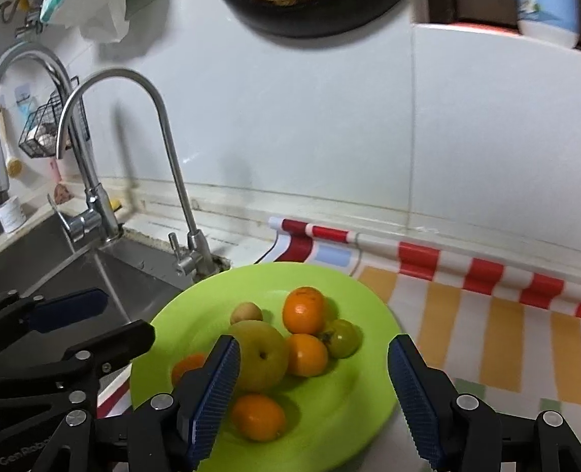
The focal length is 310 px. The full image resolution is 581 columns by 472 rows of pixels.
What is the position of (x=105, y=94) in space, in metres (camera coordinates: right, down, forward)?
(-0.357, -0.274, 0.481)

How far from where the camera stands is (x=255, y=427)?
0.165 meters

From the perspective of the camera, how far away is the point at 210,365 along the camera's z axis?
93mm

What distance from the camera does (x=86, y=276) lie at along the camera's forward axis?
16.97 inches

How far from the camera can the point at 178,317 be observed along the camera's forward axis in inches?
10.77

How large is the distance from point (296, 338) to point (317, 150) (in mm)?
198

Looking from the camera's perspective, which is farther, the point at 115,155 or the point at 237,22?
the point at 115,155

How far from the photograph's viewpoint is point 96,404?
90 millimetres

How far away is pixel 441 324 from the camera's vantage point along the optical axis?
9.65 inches

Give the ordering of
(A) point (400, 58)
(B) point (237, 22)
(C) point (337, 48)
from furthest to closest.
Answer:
(B) point (237, 22) > (C) point (337, 48) > (A) point (400, 58)

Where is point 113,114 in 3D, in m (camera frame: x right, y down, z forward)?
(-0.339, -0.233, 0.495)

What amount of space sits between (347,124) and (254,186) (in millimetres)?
153

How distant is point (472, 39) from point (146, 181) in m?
0.538

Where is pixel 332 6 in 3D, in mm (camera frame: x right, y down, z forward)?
(30, -193, 209)

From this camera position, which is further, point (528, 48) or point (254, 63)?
point (254, 63)

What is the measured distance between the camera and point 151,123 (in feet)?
1.464

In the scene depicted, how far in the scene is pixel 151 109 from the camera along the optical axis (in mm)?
431

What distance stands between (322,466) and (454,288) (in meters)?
0.218

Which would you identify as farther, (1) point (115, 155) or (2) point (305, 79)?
(1) point (115, 155)

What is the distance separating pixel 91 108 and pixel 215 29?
40.8 centimetres

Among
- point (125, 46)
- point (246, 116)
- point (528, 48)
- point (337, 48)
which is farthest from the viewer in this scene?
point (125, 46)

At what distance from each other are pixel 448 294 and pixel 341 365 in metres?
0.135

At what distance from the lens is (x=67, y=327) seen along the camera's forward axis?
0.334 meters
